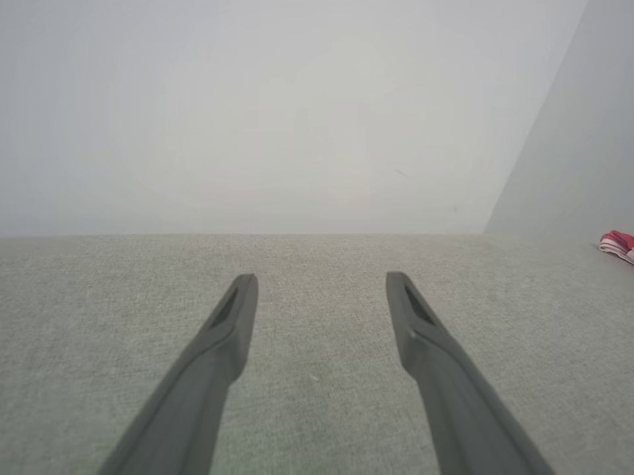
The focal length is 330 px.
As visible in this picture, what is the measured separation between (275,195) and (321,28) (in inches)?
9.04

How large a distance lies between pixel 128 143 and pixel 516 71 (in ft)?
1.880

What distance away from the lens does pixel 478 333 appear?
0.210m

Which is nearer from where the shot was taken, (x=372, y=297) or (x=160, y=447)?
(x=160, y=447)

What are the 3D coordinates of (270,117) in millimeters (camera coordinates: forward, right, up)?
(426, -62, 159)

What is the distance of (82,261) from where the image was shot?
241 millimetres

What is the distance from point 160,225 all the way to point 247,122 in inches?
7.35

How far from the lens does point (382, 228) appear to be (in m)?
0.587

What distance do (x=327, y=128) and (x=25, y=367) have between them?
406mm

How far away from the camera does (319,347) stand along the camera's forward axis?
0.189 m

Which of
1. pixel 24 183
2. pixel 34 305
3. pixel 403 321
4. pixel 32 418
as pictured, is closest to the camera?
pixel 403 321

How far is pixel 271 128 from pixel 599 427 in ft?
1.392

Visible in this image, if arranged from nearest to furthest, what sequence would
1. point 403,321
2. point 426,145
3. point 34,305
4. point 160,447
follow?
point 160,447, point 403,321, point 34,305, point 426,145

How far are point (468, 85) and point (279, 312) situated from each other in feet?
1.553

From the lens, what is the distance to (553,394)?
0.582 ft

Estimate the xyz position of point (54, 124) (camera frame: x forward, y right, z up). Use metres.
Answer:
(0.351, -0.289, 0.125)

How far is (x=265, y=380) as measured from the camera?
16.8 cm

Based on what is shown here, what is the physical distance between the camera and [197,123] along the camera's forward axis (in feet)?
1.313

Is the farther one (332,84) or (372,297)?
(332,84)

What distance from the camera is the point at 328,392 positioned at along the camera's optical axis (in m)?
0.167

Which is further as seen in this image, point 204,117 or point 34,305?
point 204,117

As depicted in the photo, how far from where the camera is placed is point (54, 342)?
6.96 inches

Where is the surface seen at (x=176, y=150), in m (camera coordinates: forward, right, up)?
(0.408, -0.176, 0.110)
